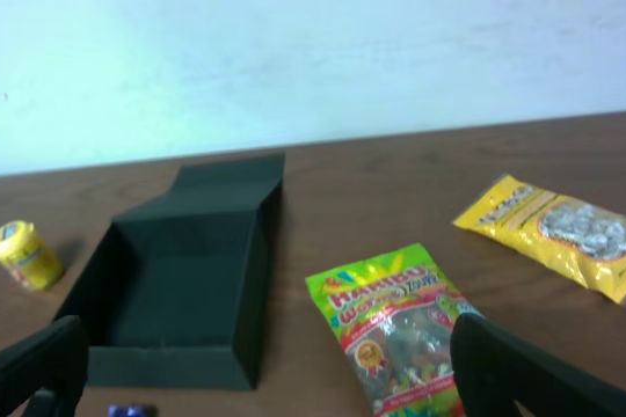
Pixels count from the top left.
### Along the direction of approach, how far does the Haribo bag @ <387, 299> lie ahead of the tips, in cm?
approximately 22.6 cm

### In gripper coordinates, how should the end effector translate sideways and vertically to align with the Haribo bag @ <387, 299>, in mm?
119 mm right, 164 mm down

